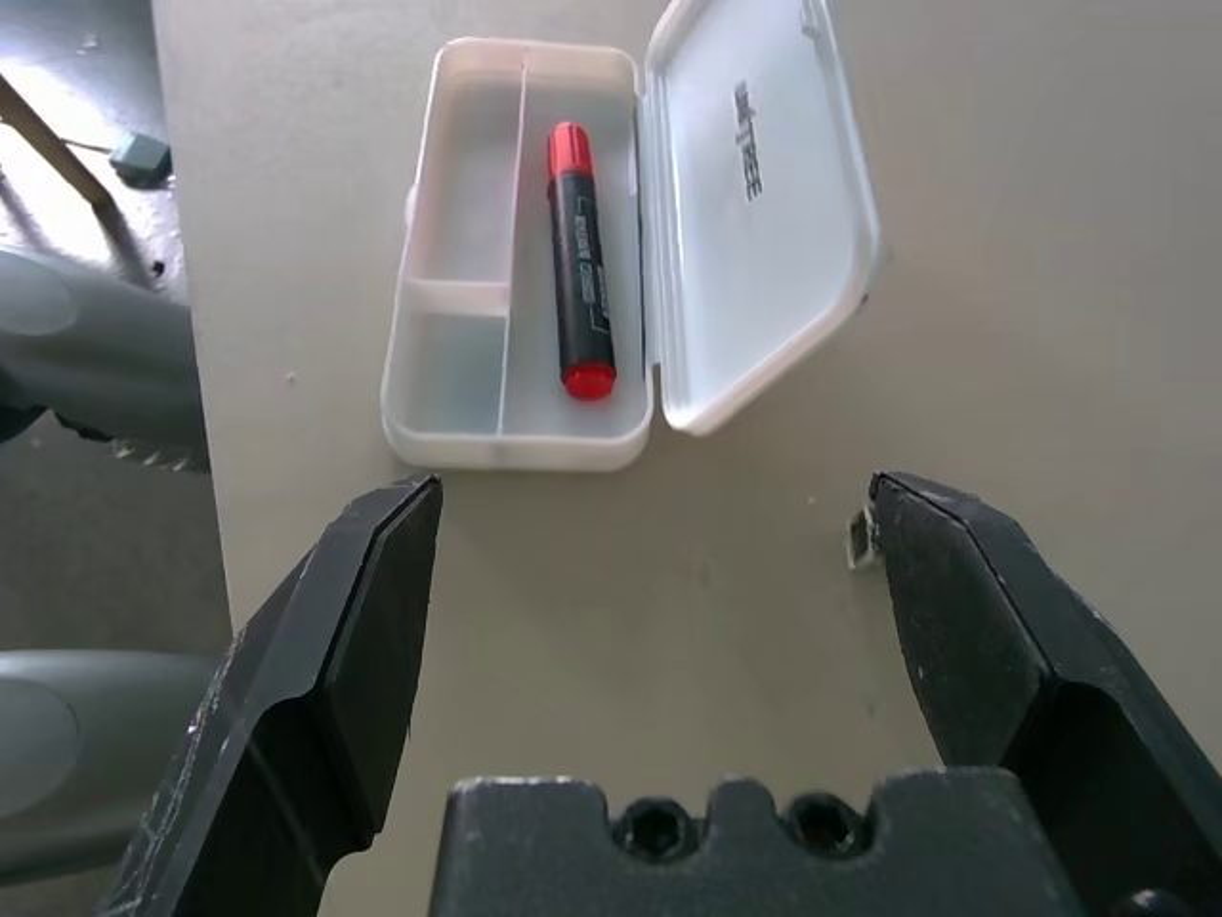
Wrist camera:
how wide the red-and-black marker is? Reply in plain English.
The estimated width of the red-and-black marker is 1.7 centimetres.
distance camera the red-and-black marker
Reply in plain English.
The camera is separated from the red-and-black marker by 26.9 centimetres.
